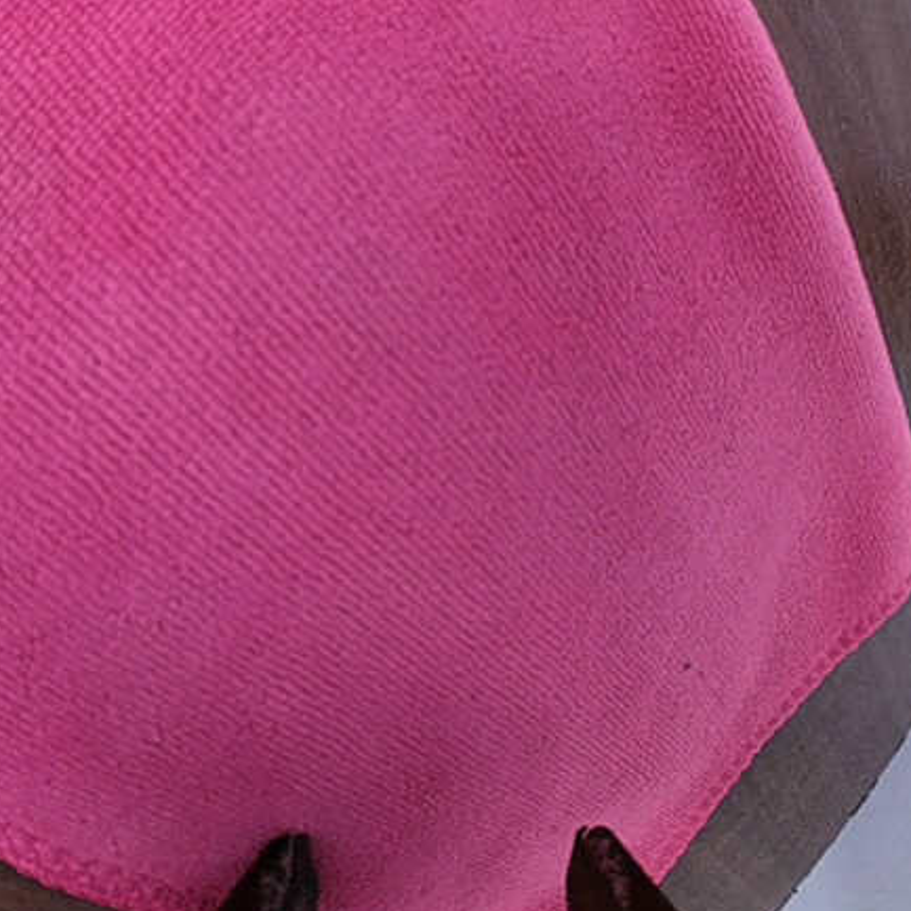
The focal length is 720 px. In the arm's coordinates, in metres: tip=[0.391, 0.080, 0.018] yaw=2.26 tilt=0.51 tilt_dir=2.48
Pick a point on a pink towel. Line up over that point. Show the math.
Pink towel: pixel (325, 411)
Where the gripper would land: (420, 835)
Offset right in the picture ≈ -0.010 m
Offset up in the picture ≈ 0.065 m
Picture right, in the arm's axes = (cos(yaw), sin(yaw)) = (cos(2.26), sin(2.26)) = (-0.636, 0.772)
Picture up, in the arm's axes = (-sin(yaw), cos(yaw)) = (-0.772, -0.636)
Move = offset right · picture right + offset up · picture up = -0.010 · (-0.636, 0.772) + 0.065 · (-0.772, -0.636) = (-0.044, -0.049) m
New position = tip + move = (0.391, 0.080) + (-0.044, -0.049) = (0.347, 0.031) m
Distance to move = √((-0.044)² + (-0.049)²) = 0.066 m
Lined up before moving (within 0.02 m)? 0.066 ≥ 0.02, so no
